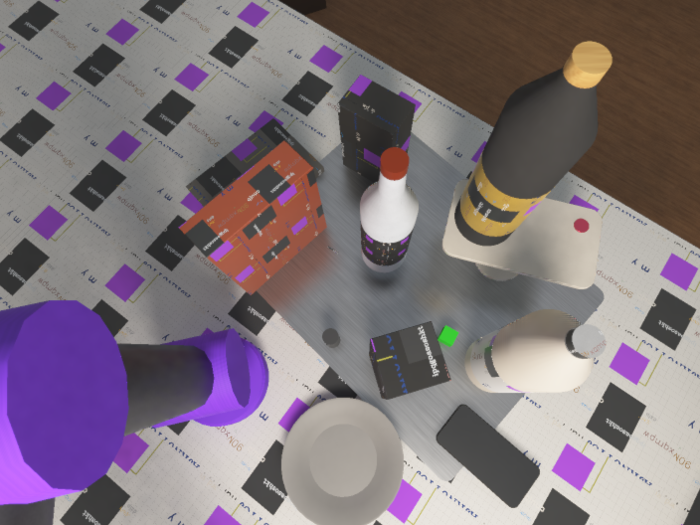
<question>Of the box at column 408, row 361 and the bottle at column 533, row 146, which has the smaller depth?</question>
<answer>The bottle</answer>
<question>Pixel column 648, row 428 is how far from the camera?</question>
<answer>Around 64.6 cm</answer>
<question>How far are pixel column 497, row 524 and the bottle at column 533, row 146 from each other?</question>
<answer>Around 53.7 cm</answer>
